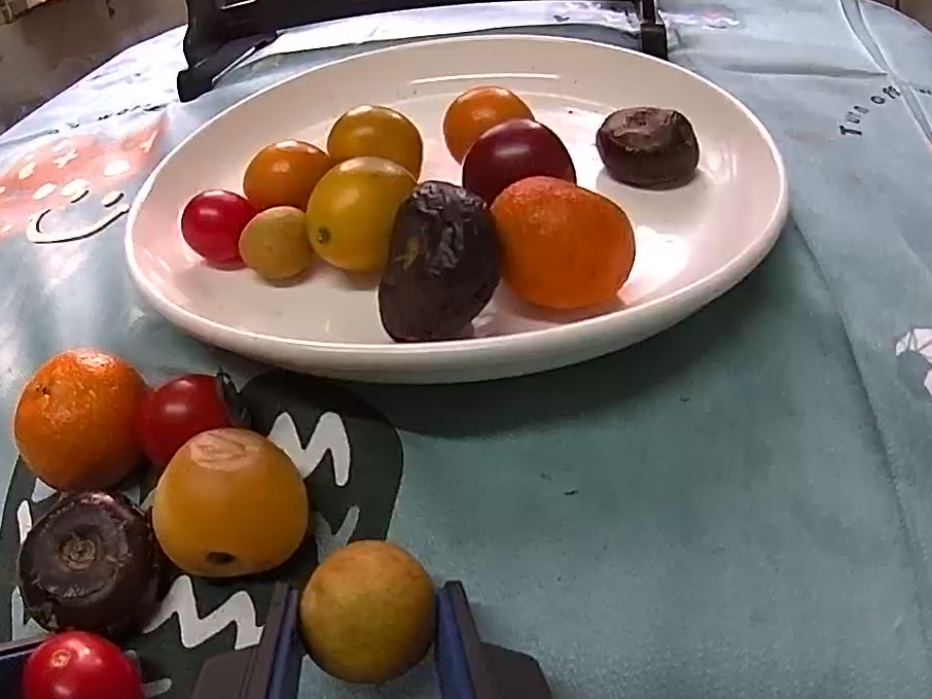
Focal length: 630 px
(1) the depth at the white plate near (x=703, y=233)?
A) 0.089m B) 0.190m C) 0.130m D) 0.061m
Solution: B
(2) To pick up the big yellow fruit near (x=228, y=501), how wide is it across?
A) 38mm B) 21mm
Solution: A
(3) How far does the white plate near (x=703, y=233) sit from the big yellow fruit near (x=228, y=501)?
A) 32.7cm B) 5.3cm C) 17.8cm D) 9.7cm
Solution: C
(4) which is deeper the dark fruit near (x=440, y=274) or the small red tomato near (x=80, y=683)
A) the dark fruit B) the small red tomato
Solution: A
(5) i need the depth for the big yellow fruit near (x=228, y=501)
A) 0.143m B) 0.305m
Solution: A
